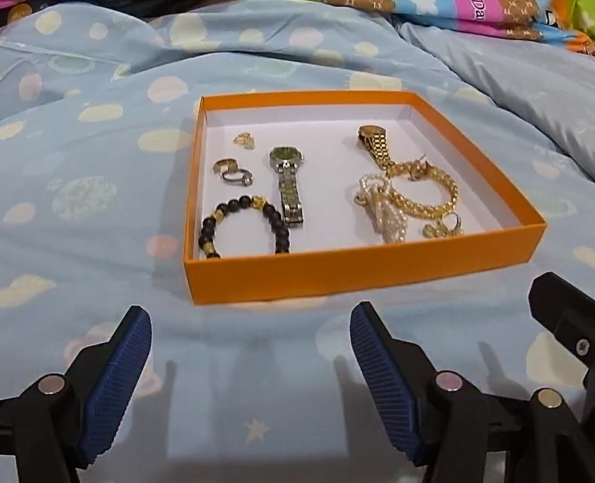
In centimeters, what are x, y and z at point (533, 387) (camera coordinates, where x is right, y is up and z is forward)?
(11.7, -7.3, 14.6)

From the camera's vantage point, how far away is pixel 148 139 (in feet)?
0.975

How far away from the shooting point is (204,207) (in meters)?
0.236

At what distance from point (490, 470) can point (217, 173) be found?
0.820 feet

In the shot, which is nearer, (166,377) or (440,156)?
(166,377)

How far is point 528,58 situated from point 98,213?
702mm

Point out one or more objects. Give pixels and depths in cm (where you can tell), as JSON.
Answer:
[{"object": "gold chain bracelet", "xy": [427, 193]}, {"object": "silver watch", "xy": [288, 184], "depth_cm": 24.6}, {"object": "black bead bracelet", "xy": [242, 225]}, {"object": "gold watch", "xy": [375, 145], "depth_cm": 28.6}, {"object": "orange box lid", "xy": [345, 279], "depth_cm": 18.1}]

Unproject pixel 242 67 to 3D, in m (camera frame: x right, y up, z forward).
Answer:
(-0.062, 0.210, 0.412)

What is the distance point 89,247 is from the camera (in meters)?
0.203

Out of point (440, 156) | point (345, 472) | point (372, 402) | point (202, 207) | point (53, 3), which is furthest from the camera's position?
point (53, 3)

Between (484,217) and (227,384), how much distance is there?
19.9 centimetres

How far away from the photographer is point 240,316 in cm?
17.5

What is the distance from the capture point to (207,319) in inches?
6.82

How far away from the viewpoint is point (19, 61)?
0.397m

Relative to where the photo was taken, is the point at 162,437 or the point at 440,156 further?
the point at 440,156

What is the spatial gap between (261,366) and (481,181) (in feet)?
0.671

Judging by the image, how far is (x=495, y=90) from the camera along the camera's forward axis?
40.1 centimetres

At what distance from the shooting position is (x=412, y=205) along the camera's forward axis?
235 mm
